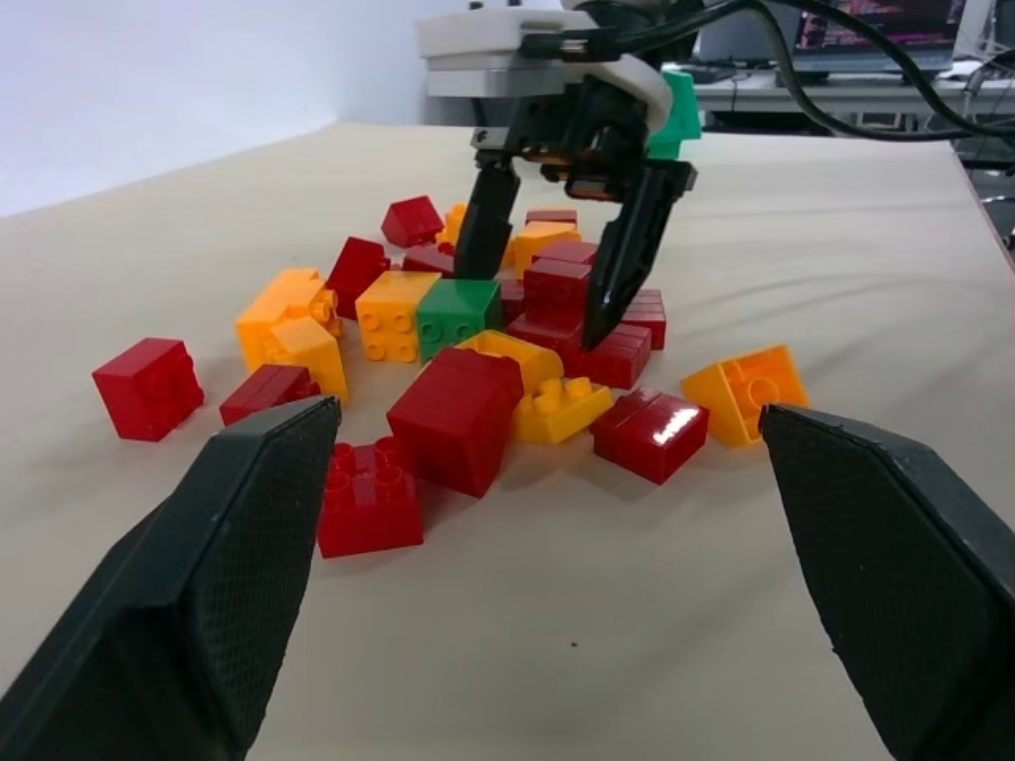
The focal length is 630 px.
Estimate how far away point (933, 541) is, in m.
0.06
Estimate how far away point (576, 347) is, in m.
0.27
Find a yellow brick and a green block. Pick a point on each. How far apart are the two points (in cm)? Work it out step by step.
Yellow brick: at (565, 408), depth ≈ 23.2 cm
Green block: at (455, 309), depth ≈ 28.3 cm
Offset across the image ≈ 6.2 cm
Depth offset = 28.3 - 23.2 = 5.1 cm
Straight-line distance = sqrt(offset across the image^2 + depth offset^2) = sqrt(6.2^2 + 5.1^2) = 8.0 cm
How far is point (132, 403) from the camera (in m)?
0.25
